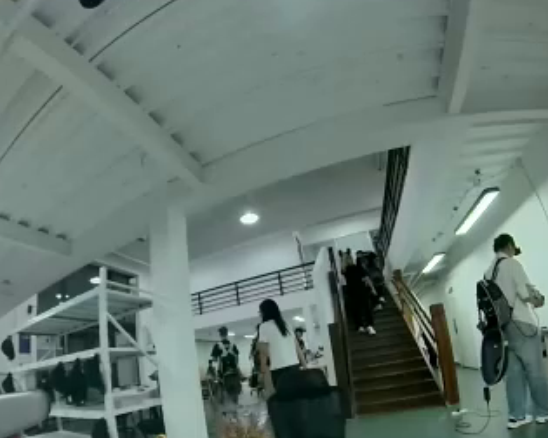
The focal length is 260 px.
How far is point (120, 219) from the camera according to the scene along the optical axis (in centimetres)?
243.4

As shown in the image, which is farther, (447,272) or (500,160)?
(447,272)

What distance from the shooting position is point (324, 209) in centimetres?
723.8

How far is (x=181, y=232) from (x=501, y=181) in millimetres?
3752

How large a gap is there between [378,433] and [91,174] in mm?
3556

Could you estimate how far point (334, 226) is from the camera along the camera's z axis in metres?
7.80

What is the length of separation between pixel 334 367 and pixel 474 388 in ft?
6.73

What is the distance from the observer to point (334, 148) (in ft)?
6.46

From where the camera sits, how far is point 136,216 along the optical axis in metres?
2.37

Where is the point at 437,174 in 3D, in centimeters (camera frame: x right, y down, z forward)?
(164.6, -54.0, 256.9)

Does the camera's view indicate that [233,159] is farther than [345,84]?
Yes

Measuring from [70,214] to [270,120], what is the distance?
208.2cm

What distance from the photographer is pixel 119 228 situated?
2414mm

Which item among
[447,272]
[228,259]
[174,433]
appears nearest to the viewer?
[174,433]

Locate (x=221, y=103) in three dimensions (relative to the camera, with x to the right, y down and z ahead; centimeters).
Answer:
(-33.7, -78.3, 180.5)

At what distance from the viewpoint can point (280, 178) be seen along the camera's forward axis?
85.63 inches

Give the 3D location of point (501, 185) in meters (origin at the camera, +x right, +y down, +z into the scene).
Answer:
(2.871, -0.647, 2.914)

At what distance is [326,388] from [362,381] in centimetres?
230.8

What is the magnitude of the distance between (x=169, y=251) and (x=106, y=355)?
0.94 meters

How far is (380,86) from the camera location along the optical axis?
1807 mm

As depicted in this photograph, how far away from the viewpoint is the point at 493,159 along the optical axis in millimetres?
2512

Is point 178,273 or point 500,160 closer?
point 178,273

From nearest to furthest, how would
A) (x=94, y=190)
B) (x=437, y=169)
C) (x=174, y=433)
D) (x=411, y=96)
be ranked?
(x=174, y=433), (x=411, y=96), (x=94, y=190), (x=437, y=169)
